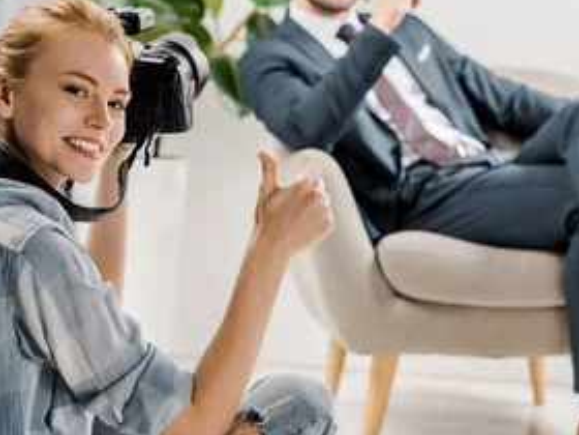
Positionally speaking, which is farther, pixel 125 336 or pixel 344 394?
pixel 344 394

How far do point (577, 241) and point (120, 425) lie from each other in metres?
1.49

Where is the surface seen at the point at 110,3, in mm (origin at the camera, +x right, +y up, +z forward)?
(-387, 462, 3224)

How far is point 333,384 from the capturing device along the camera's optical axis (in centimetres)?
316

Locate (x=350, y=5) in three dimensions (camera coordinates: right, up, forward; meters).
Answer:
(0.12, 0.43, 3.07)

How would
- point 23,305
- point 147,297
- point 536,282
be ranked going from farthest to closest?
point 147,297, point 536,282, point 23,305

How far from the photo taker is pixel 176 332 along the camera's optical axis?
3818mm

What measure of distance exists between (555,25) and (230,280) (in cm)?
100

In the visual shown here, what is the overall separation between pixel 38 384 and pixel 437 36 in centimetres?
195

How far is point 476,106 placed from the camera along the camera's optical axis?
3156mm

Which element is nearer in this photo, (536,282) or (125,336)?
(125,336)

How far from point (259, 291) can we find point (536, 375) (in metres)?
1.95

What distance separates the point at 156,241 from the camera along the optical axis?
329 cm

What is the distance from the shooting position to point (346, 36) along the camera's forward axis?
120 inches

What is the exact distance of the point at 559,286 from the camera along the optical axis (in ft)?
8.86

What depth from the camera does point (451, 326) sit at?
8.95ft

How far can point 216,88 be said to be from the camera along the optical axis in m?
3.59

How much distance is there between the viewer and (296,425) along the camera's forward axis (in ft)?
5.17

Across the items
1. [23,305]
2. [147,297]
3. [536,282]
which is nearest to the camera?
[23,305]

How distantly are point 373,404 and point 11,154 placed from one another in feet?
4.73

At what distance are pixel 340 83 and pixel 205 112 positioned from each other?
104 cm

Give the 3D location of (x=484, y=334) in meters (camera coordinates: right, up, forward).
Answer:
(0.36, -0.21, 2.73)

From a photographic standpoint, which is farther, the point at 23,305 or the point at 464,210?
the point at 464,210
